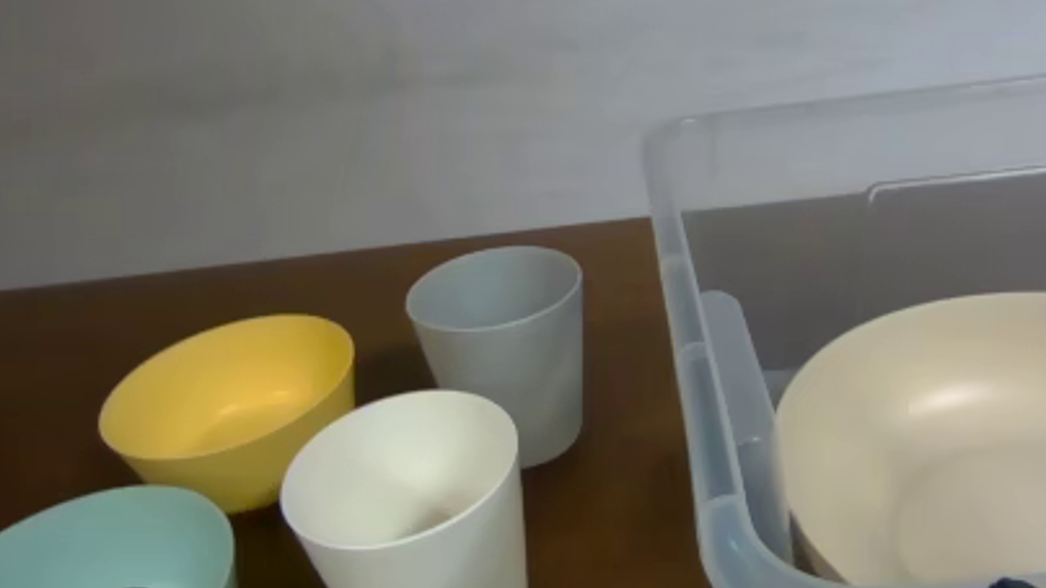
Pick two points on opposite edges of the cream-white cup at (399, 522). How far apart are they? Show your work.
Physical span ≈ 7.0 cm
Edge pixels: (292, 528), (522, 516)
Apparent span = √((522 - 292)² + (528 - 516)²) = 230 px
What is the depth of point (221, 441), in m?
0.432
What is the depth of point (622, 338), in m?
0.476
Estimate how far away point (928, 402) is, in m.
0.338
